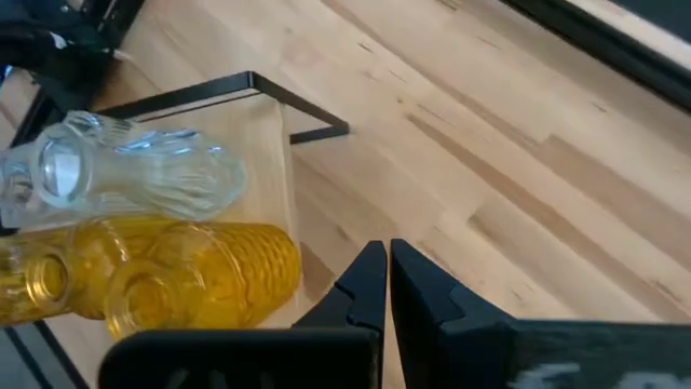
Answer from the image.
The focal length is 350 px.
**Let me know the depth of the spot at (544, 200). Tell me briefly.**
The camera is 32.1 centimeters from the spot at (544, 200).

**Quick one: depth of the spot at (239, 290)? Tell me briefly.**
Around 17.4 centimeters.

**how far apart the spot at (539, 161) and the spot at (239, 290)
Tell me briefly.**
About 28.3 centimeters.

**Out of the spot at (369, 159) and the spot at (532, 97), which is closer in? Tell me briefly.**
The spot at (532, 97) is nearer.

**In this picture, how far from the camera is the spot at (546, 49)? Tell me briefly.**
Around 31.9 centimeters.

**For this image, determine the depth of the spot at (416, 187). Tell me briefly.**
The spot at (416, 187) sits about 36.0 centimeters away.

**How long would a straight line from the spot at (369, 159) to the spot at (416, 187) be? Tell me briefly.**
Estimated: 5.8 centimeters.

